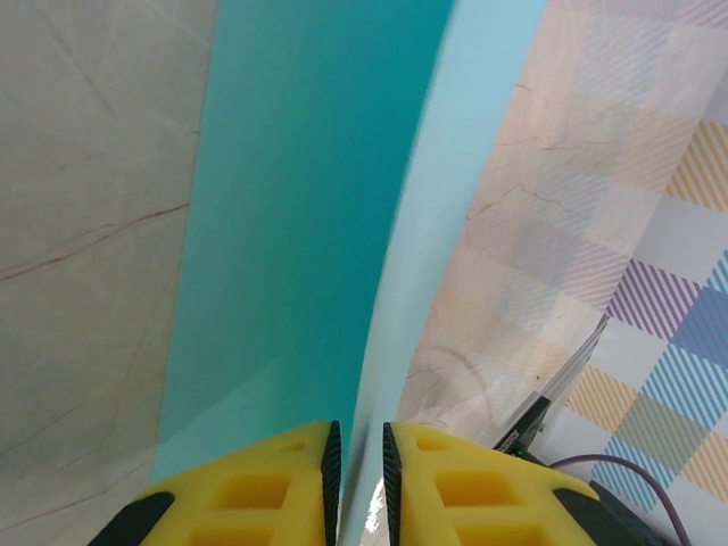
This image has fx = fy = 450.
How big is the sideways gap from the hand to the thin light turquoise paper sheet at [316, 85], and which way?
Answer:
0.008 meters left
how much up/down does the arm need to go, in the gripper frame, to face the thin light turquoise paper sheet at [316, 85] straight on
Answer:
0.068 meters up
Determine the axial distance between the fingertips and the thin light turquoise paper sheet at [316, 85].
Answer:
~0.017 meters
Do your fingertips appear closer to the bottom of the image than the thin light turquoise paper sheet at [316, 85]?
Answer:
yes
